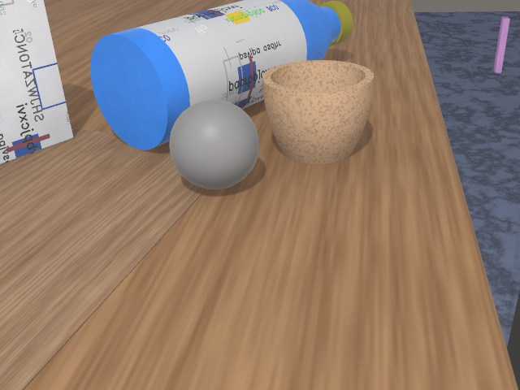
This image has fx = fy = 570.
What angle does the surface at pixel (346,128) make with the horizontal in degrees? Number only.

78

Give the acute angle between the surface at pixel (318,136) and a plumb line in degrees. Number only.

13

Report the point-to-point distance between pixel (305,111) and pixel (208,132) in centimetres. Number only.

5

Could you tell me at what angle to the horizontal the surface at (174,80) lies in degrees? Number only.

72

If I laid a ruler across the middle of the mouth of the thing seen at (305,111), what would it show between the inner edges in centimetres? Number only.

5

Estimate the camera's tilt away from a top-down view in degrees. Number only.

61

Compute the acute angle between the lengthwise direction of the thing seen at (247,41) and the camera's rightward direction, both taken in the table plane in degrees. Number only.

50

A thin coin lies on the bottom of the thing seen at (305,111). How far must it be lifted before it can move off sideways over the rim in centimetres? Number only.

4

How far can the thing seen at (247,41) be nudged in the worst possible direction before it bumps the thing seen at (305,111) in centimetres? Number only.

2

